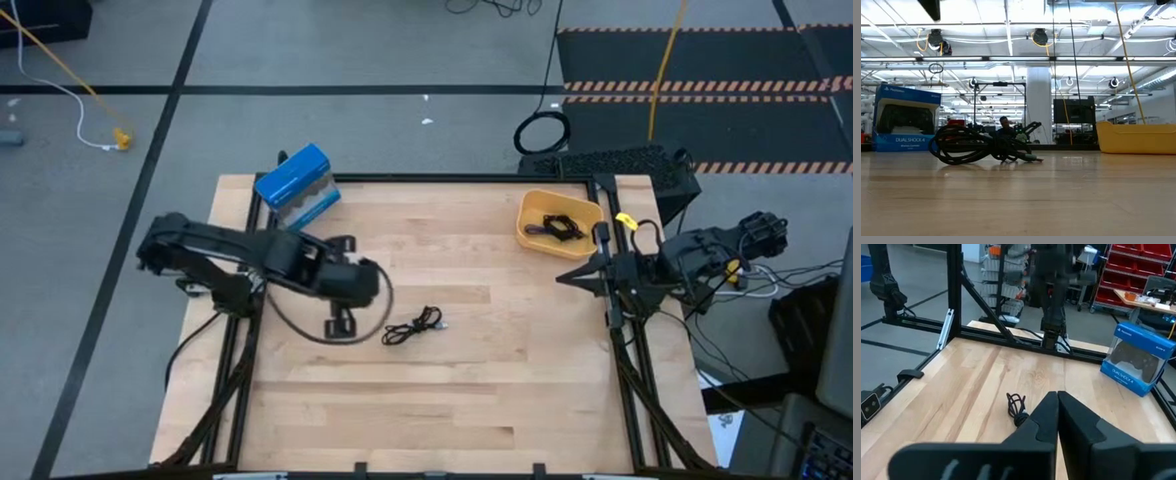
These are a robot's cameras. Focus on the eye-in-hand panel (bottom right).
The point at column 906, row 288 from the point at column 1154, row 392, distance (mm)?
~4197mm
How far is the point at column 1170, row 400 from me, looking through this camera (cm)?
202cm or so.
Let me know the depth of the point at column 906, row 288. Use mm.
3809mm.
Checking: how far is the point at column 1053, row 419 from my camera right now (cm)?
The camera is 7cm from the point at column 1053, row 419.
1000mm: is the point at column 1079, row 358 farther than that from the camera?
No
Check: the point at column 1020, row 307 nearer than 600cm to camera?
Yes
